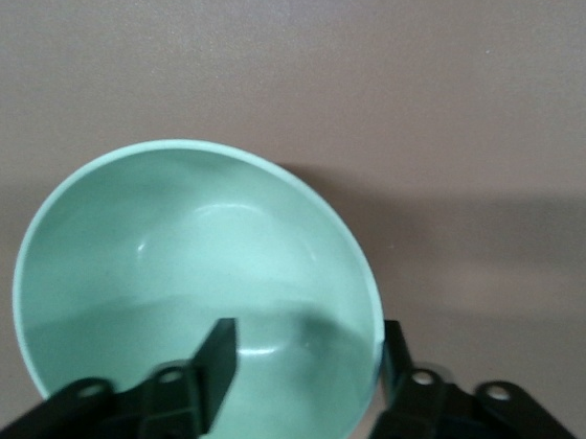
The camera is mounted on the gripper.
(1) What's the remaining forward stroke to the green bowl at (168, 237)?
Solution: That'd be 25 mm.
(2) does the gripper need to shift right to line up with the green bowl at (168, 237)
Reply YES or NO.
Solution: NO
